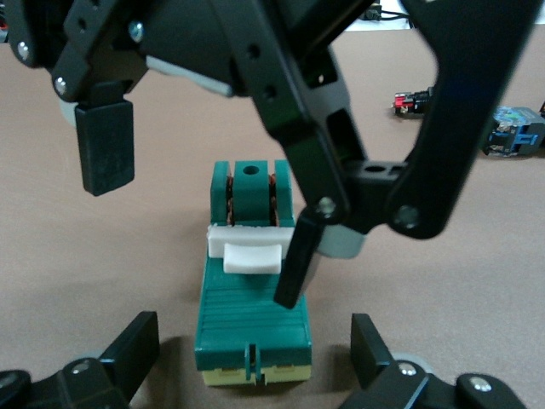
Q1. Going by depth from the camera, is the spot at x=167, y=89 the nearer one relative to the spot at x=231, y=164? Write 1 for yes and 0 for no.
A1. 0

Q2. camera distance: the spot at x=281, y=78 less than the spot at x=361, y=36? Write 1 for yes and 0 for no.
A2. 1

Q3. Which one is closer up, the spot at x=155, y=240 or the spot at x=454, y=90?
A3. The spot at x=454, y=90.

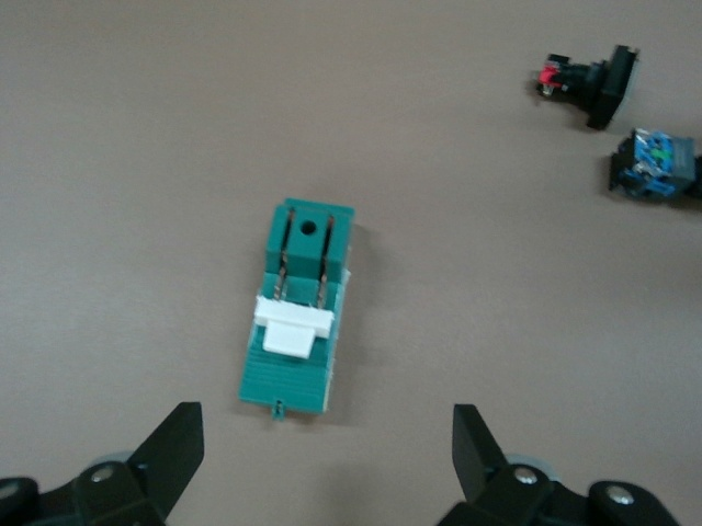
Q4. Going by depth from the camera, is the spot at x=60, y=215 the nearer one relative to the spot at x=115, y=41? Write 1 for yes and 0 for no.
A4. 1

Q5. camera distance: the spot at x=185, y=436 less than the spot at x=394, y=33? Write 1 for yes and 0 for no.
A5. 1

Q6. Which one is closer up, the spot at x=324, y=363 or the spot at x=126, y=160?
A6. The spot at x=324, y=363.

